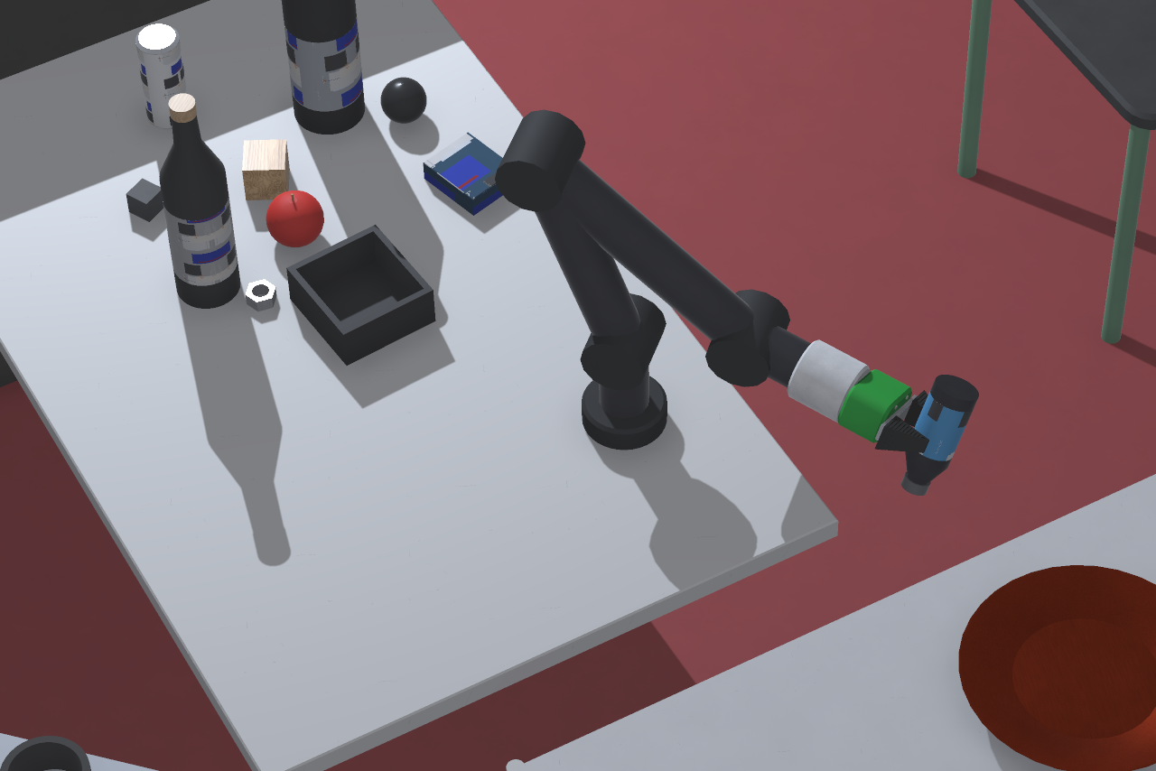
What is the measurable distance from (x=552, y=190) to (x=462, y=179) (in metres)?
0.536

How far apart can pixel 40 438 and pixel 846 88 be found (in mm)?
1350

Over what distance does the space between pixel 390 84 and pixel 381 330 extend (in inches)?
15.16

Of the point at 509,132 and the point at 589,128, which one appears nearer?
the point at 509,132

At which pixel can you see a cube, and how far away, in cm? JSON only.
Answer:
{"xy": [144, 199], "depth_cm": 421.8}

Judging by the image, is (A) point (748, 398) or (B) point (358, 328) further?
(A) point (748, 398)

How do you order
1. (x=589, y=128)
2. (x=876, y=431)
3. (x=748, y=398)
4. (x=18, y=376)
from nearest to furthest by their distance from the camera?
(x=876, y=431) < (x=18, y=376) < (x=748, y=398) < (x=589, y=128)

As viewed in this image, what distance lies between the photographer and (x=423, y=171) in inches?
168.71

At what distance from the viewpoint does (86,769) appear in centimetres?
356.5

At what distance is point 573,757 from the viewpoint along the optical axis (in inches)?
123.76

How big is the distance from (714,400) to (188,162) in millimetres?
657

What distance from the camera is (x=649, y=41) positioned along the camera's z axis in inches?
215.04

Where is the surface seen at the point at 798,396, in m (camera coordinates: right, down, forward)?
(0.243, 0.012, 3.884)

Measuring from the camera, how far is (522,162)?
3.695 m

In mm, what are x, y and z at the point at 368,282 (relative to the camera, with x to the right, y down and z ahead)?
(-248, -122, 4162)

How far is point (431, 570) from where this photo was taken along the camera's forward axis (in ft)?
12.733

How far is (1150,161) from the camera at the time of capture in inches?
207.54

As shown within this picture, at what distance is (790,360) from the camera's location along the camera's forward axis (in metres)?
3.880
